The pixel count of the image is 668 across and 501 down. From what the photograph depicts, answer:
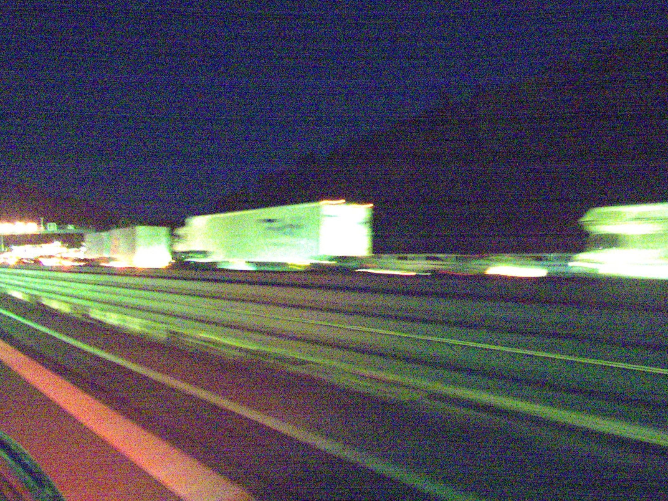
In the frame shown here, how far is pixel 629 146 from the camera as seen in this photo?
189 ft

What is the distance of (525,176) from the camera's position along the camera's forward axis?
225ft

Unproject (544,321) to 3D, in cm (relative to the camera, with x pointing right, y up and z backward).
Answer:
(132, -43, -258)

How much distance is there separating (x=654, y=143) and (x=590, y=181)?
12527 millimetres

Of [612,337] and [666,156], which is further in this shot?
[666,156]

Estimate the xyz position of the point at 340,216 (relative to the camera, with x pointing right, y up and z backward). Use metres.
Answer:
(0.31, 1.61, -20.51)

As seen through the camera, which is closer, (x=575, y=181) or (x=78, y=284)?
(x=78, y=284)

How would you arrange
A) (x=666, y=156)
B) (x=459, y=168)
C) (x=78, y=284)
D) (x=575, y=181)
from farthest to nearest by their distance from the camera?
1. (x=459, y=168)
2. (x=575, y=181)
3. (x=666, y=156)
4. (x=78, y=284)

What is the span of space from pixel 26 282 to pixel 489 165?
259ft

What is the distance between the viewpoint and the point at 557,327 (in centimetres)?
253

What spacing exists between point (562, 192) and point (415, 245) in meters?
25.5

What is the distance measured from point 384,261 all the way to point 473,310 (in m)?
11.6

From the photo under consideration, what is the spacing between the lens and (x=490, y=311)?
8.99ft

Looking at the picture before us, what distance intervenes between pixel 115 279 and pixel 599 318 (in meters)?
7.10

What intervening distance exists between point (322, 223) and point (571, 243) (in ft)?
188

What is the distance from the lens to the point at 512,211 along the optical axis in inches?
2696

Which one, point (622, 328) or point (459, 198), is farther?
point (459, 198)

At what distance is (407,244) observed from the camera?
65.2 meters

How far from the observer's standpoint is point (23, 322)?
9725mm

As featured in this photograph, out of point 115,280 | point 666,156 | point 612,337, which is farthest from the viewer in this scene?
point 666,156

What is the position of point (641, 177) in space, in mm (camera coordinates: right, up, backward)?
(44104, 10204, -58121)

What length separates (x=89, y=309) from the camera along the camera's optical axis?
10.9 meters

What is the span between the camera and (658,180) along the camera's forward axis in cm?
5648
